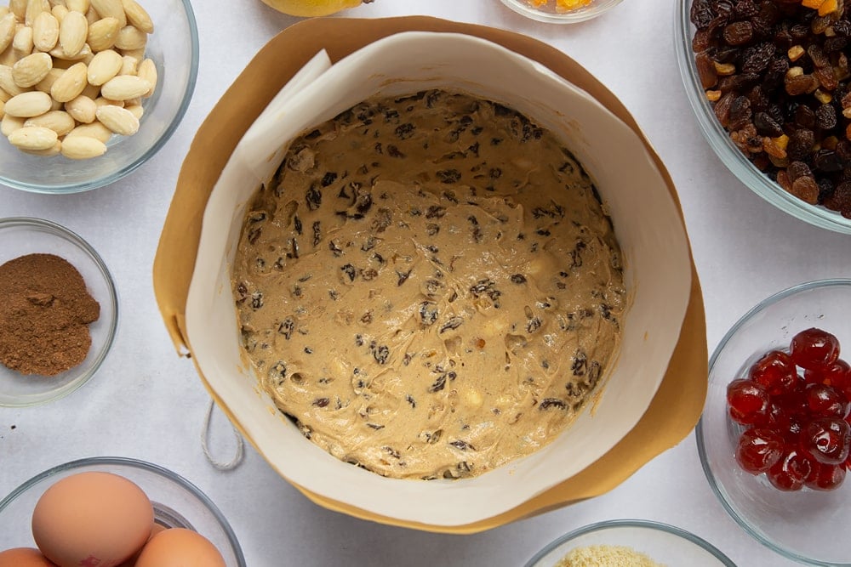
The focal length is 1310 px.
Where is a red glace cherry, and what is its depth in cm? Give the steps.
Position in the image: (814, 348)
Edges: (790, 350), (838, 348)
Size in the image = √((838 − 790)² + (350 − 348)²) = 48 px
Actual size ≈ 2.3 cm
Distance = focal length × actual size ÷ size in the image = 1310 × 2.3 ÷ 48 = 62.8 cm
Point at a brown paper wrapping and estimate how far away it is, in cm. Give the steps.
Position in the image: (345, 42)
Edges: (221, 101), (681, 437)
Size in the image = √((681 − 221)² + (437 − 101)²) = 570 px
Actual size ≈ 24.0 cm
Distance = focal length × actual size ÷ size in the image = 1310 × 24.0 ÷ 570 = 55.2 cm
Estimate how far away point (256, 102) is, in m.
0.555
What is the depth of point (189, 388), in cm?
65.5
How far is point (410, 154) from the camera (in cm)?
62.2
